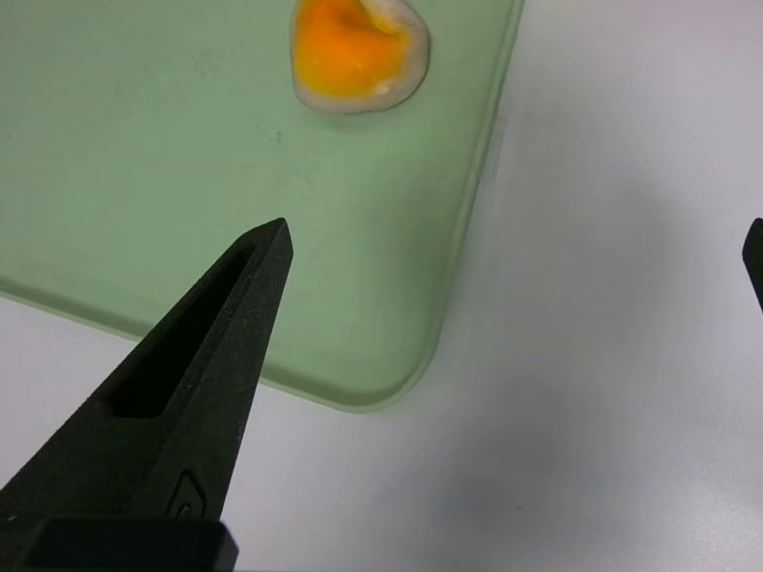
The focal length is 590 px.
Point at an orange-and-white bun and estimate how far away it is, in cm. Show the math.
Location: (356, 26)
Edges: (291, 48), (428, 48)
Size in pixels = 428 - 291 = 137 px
Real size ≈ 5.8 cm
Distance = focal length * real size / size in pixels = 590 * 5.8 / 137 = 25.0 cm
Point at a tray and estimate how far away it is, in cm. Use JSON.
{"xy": [101, 136], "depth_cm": 32.4}
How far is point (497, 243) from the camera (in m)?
0.255
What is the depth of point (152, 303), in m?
0.298
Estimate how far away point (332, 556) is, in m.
0.253
